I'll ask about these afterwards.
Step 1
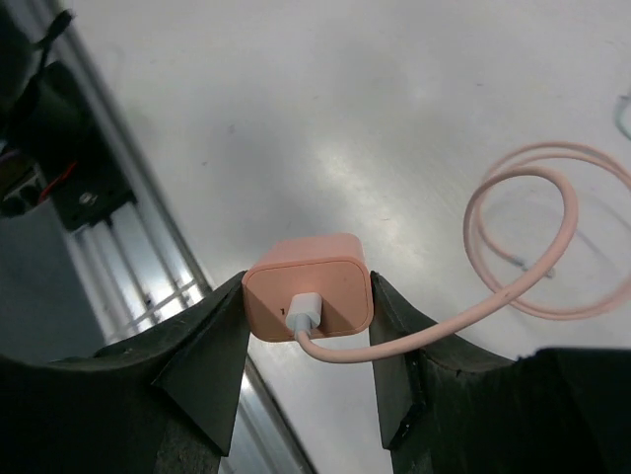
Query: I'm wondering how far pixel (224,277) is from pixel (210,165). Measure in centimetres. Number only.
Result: 10.8
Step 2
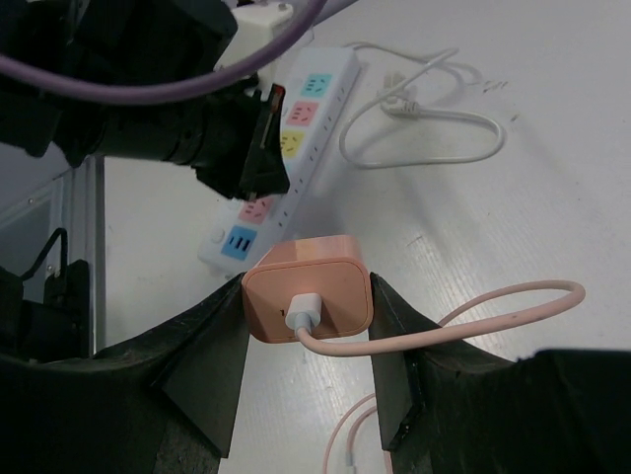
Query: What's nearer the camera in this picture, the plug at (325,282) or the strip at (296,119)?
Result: plug
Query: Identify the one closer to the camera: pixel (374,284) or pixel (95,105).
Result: pixel (374,284)
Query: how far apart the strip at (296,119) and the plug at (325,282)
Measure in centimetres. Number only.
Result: 36.4
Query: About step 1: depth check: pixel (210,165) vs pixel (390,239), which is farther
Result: pixel (210,165)
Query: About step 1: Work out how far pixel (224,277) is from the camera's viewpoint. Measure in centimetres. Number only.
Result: 32.2
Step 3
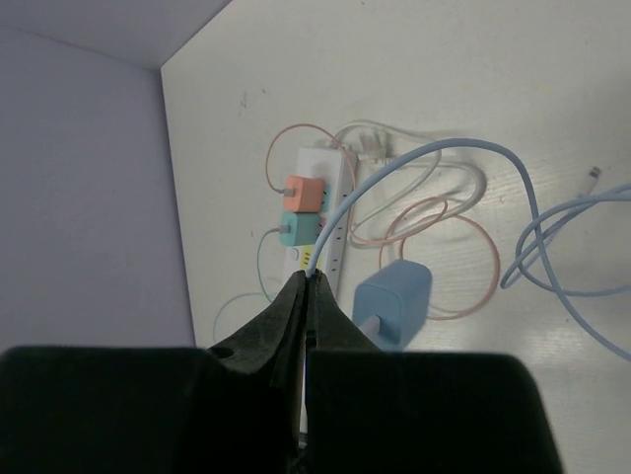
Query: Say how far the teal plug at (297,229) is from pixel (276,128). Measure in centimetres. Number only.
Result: 19.4
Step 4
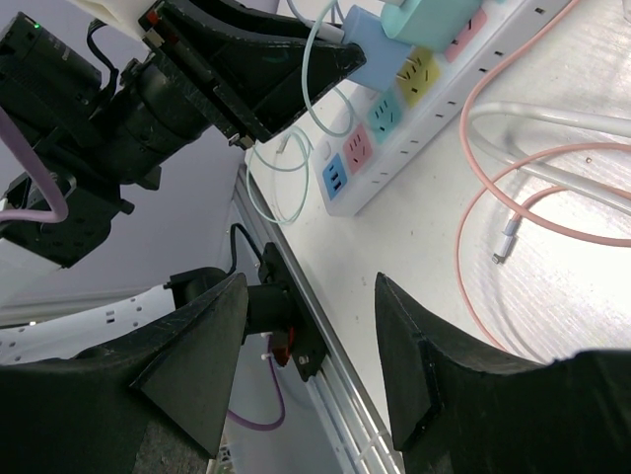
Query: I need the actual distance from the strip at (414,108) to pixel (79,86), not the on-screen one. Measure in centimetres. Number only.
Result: 22.5
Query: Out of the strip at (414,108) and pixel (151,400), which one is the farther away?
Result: strip at (414,108)
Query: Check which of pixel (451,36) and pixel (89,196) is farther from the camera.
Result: pixel (89,196)
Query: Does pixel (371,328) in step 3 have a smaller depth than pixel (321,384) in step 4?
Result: yes
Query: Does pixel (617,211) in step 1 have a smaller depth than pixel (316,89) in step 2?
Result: yes
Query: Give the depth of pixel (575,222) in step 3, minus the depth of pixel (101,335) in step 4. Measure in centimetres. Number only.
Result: -6.2
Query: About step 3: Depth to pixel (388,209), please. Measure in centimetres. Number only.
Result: 46.2
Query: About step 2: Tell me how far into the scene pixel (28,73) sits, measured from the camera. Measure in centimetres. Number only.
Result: 17.0
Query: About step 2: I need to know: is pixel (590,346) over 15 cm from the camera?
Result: yes
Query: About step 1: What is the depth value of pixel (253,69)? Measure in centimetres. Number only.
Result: 38.0
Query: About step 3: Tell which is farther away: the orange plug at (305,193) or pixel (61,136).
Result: pixel (61,136)
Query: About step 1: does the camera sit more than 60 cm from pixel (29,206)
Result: no
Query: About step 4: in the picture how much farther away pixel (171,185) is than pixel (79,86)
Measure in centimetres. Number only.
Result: 42.5
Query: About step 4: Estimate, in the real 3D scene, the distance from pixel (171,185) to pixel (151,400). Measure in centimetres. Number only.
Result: 65.7
